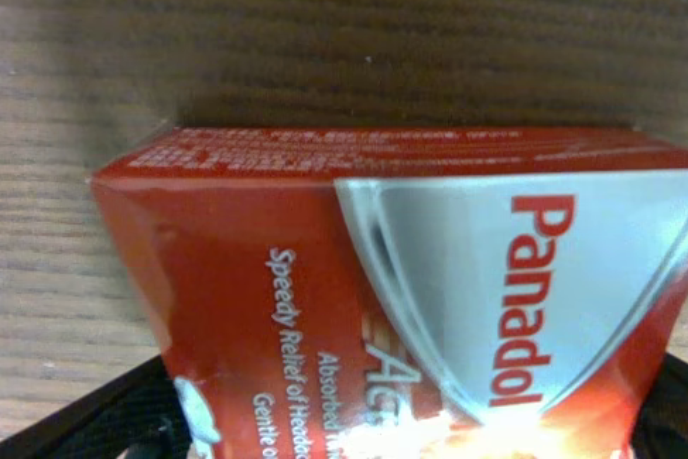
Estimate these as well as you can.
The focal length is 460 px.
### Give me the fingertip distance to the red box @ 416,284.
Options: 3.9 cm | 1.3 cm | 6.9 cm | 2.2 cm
3.9 cm

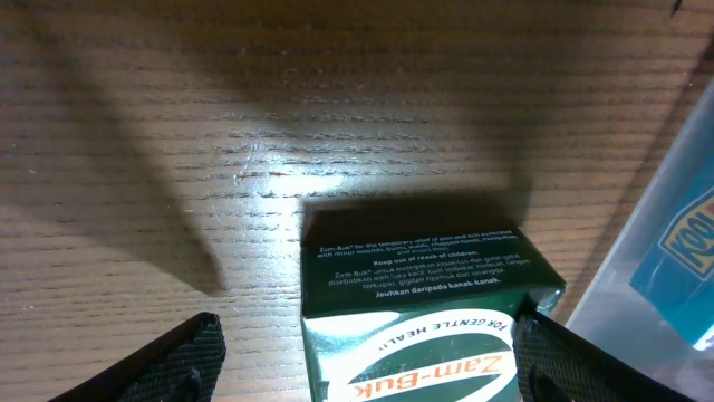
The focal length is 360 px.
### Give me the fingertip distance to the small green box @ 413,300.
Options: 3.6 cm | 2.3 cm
2.3 cm

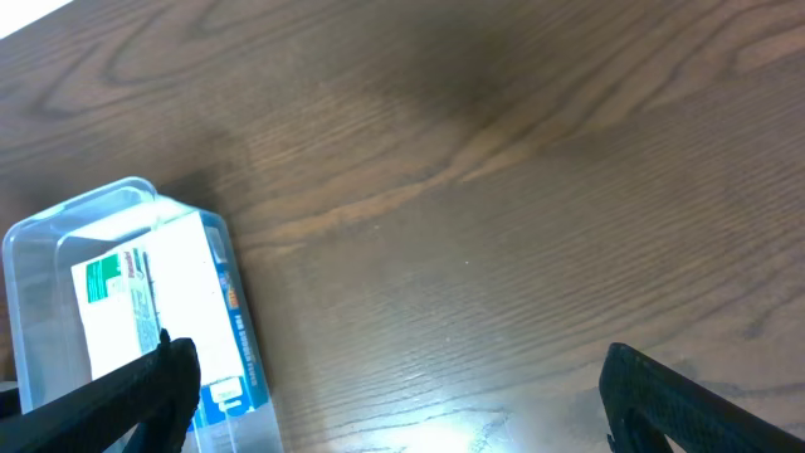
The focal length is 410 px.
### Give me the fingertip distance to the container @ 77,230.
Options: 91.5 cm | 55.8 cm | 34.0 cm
34.0 cm

